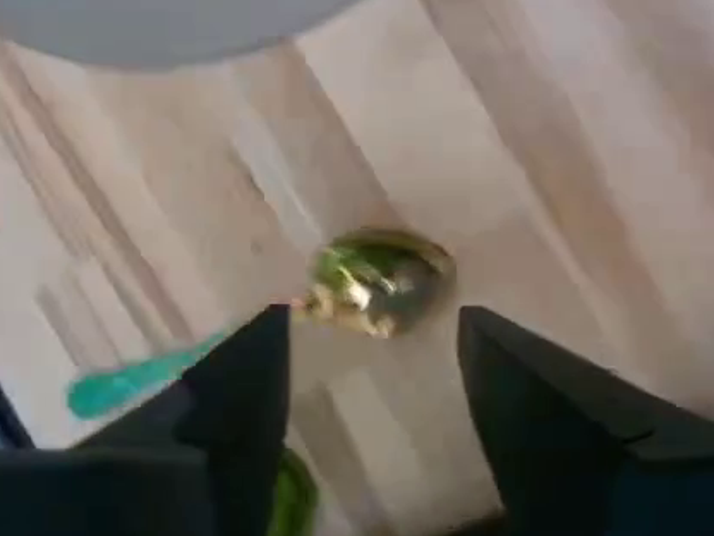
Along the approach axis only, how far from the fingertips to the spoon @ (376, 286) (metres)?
approx. 0.090 m

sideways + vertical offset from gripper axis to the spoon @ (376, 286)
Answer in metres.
right 0.007 m, down 0.033 m

